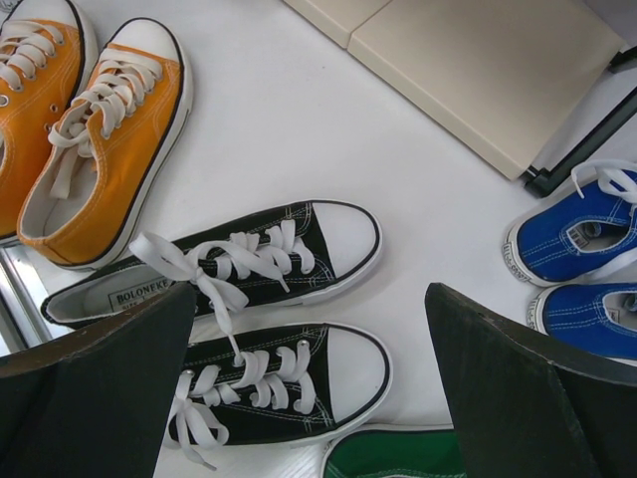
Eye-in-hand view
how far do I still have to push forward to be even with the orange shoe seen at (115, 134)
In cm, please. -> ~18.5 centimetres
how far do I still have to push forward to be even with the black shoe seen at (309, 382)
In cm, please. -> ~2.0 centimetres
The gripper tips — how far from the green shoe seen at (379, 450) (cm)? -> ~18.6 centimetres
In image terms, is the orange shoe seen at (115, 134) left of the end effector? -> yep
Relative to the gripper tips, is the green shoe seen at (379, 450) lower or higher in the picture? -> lower
